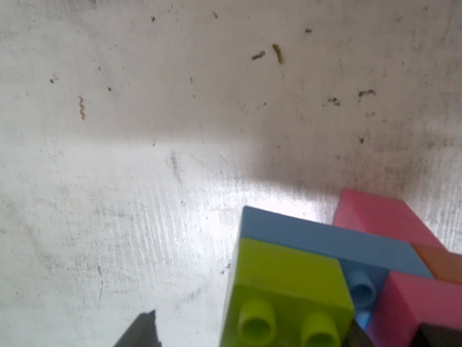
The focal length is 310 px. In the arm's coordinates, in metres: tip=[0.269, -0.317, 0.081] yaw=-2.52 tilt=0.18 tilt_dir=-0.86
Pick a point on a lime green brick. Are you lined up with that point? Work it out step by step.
Lime green brick: at (289, 287)
Going straight down, the gripper lands at: (245, 330)
Gap right in the picture ≈ 0.011 m
Gap up in the picture ≈ 0.023 m
Picture right, in the arm's axes = (cos(yaw), sin(yaw)) = (cos(-2.52), sin(-2.52)) = (-0.813, -0.582)
Picture up, in the arm's axes = (-sin(yaw), cos(yaw)) = (0.582, -0.813)
Move = gap right × picture right + gap up × picture up = 0.011 × (-0.813, -0.582) + 0.023 × (0.582, -0.813) = (0.004, -0.025) m
Target = tip + move = (0.269, -0.317) + (0.004, -0.025) = (0.273, -0.342) m
Length of the move = √(0.004² + (-0.025)²) = 0.025 m
Lined up (within 0.02 m)? 0.025 ≥ 0.02, so no
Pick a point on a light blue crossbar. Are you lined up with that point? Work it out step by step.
Light blue crossbar: at (327, 242)
Going straight down, the gripper lands at: (245, 330)
Gap right in the picture ≈ 0.027 m
Gap up in the picture ≈ 0.022 m
Picture right, in the arm's axes = (cos(yaw), sin(yaw)) = (cos(-2.52), sin(-2.52)) = (-0.813, -0.582)
Picture up, in the arm's axes = (-sin(yaw), cos(yaw)) = (0.582, -0.813)
Move = gap right × picture right + gap up × picture up = 0.027 × (-0.813, -0.582) + 0.022 × (0.582, -0.813) = (-0.009, -0.034) m
Target = tip + move = (0.269, -0.317) + (-0.009, -0.034) = (0.260, -0.351) m
Length of the move = √((-0.009)² + (-0.034)²) = 0.035 m
Lined up (within 0.02 m)? 0.035 ≥ 0.02, so no
